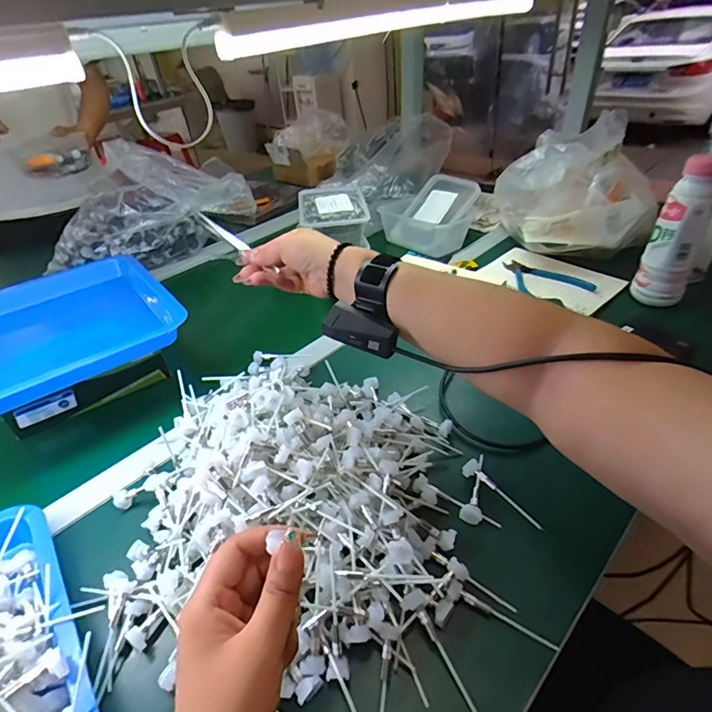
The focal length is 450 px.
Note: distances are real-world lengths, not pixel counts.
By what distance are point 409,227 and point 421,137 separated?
1.399 ft

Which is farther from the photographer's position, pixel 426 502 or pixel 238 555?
pixel 426 502

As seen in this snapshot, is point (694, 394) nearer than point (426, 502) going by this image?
Yes

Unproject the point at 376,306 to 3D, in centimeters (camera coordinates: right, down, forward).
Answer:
(2.0, -4.8, 43.5)

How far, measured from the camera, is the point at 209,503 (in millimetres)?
394

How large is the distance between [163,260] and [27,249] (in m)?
0.46

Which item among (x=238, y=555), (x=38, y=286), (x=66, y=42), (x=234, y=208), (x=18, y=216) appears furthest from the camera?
(x=18, y=216)

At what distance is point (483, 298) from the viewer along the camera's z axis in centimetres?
40.0

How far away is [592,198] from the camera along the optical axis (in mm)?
677

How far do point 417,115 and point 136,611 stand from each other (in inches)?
46.70

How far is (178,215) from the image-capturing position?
2.865 feet

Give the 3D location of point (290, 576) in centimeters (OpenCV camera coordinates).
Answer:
(-3.7, 12.5, 25.5)

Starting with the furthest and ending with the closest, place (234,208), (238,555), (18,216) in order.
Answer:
(18,216) → (234,208) → (238,555)

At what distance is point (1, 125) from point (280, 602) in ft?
3.59

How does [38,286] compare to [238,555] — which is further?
[38,286]

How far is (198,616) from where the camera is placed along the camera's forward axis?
24.4 cm

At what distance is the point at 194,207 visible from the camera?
824mm

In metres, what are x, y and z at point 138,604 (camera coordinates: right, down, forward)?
(-0.181, 0.206, 0.374)

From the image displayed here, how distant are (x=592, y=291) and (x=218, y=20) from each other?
61.1 cm

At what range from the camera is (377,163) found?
1.12 m

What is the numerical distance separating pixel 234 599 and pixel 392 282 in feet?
0.94

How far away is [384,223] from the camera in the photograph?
922mm

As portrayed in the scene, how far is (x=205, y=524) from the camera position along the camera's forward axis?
0.39 meters
